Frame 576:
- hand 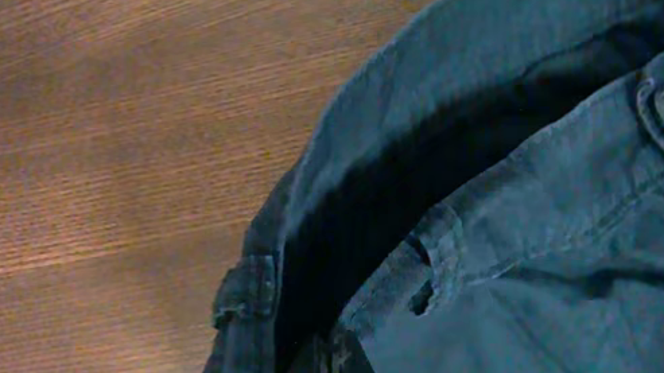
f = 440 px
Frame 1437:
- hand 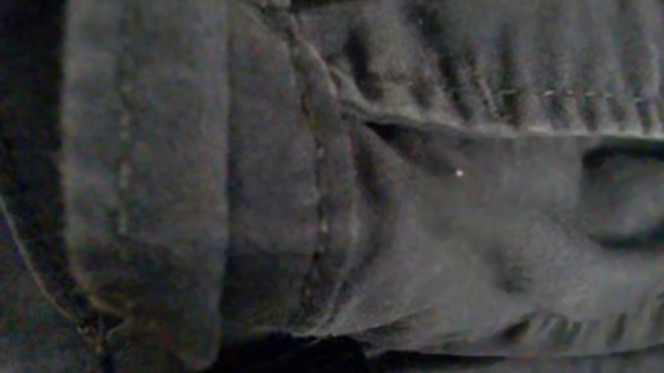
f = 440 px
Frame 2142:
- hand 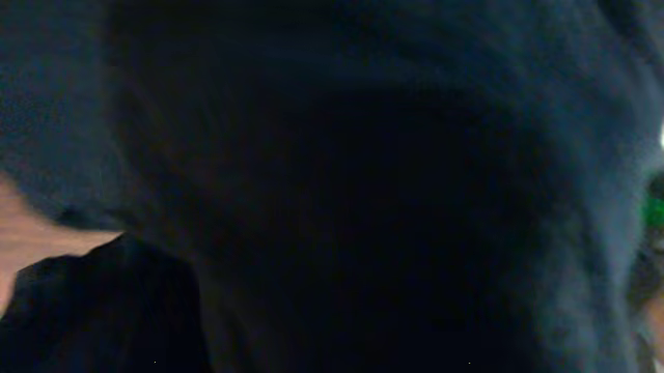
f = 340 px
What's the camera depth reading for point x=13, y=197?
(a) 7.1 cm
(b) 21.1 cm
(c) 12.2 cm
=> b
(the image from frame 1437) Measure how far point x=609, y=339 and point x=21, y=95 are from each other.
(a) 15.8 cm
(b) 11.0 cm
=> a
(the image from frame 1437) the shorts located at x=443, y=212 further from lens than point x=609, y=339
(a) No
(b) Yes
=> a
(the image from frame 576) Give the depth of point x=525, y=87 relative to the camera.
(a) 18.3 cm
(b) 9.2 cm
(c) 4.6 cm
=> a
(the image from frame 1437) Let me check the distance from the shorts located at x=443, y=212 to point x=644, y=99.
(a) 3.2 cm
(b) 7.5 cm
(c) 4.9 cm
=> b
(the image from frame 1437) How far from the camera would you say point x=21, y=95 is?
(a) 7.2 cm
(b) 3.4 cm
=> a
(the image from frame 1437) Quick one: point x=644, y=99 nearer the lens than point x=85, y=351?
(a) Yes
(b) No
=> b
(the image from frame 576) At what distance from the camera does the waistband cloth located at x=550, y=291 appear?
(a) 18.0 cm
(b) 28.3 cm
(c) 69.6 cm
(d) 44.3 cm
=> a
